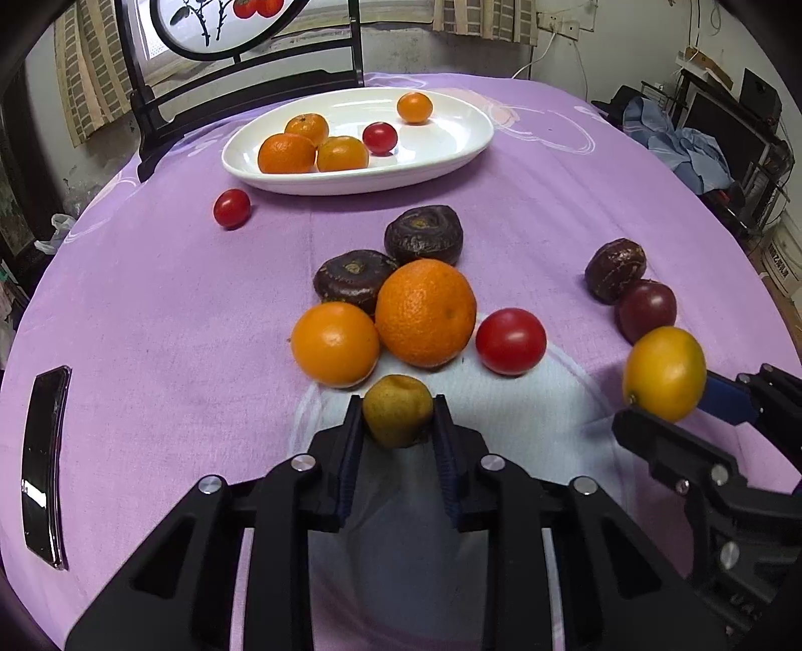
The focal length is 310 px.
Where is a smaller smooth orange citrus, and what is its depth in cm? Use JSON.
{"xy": [334, 345], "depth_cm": 11.4}
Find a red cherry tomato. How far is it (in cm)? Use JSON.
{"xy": [511, 342], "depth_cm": 12.0}
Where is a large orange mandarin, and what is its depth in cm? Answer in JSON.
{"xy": [425, 312], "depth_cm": 11.4}
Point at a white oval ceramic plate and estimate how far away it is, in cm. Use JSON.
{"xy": [451, 155], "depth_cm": 18.2}
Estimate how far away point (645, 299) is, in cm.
12.1
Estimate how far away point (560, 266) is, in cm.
17.2
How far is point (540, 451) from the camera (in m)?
0.115
